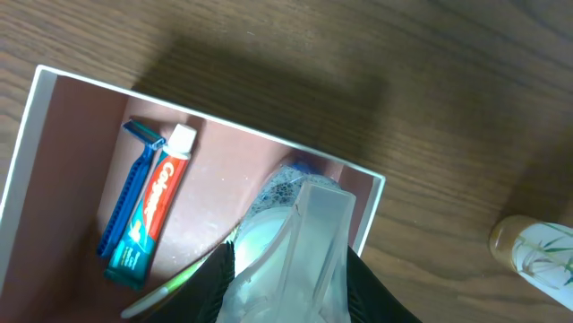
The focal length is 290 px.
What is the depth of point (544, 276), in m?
0.198
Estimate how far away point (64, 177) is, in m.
0.184
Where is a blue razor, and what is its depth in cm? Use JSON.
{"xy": [154, 142], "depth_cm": 21.8}
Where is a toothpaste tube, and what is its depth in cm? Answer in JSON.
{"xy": [126, 272], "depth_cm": 23.9}
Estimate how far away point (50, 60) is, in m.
0.234
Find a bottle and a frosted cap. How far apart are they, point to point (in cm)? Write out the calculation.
Bottle: pixel (530, 242), depth ≈ 21.4 cm
Frosted cap: pixel (180, 143), depth ≈ 22.1 cm
Gap across the image ≈ 27.3 cm
Depth gap = 22.1 − 21.4 = 0.7 cm
Straight-line distance = √(gap across the image² + depth gap²) = √(27.3² + 0.7²) = 27.3 cm
